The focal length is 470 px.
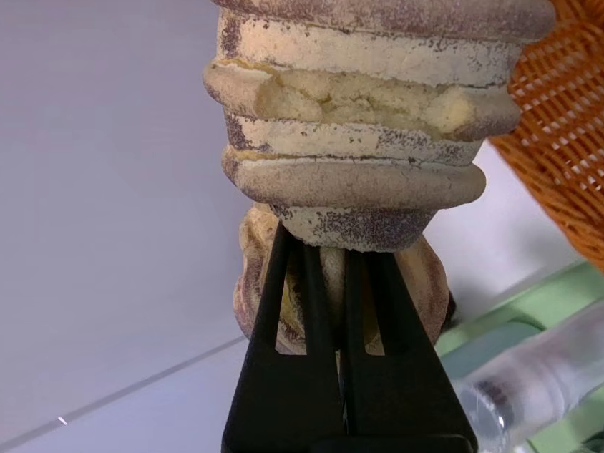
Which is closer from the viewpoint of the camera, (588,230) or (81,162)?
(588,230)

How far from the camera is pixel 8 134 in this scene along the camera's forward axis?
51.1 cm

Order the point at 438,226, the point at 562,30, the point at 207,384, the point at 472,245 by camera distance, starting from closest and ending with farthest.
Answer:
the point at 562,30
the point at 472,245
the point at 438,226
the point at 207,384

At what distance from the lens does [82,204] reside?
0.57 m

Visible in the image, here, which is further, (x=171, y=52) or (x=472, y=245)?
(x=171, y=52)

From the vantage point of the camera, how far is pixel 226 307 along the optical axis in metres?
0.72

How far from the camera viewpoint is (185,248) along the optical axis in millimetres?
655

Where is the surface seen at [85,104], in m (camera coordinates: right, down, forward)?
(-0.255, -0.144, 0.537)

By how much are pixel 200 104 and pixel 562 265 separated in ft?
1.45

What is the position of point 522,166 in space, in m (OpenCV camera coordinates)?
(0.116, -0.032, 0.251)

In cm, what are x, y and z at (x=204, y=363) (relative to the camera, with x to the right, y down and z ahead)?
(-15.9, 22.1, 74.5)

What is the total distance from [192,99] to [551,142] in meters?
0.45

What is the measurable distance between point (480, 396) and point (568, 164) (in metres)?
0.13

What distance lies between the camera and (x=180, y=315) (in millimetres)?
691

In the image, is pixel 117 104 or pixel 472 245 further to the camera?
pixel 117 104

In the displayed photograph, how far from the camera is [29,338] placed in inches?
23.66

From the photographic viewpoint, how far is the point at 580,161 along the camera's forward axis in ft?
0.81

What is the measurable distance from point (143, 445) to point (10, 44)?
62.0 centimetres

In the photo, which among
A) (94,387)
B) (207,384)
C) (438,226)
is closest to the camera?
(438,226)

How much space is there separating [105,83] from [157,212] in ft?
0.57

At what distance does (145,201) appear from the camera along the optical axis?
1.987ft

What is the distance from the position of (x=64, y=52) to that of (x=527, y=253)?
0.51 metres

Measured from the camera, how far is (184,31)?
0.56m
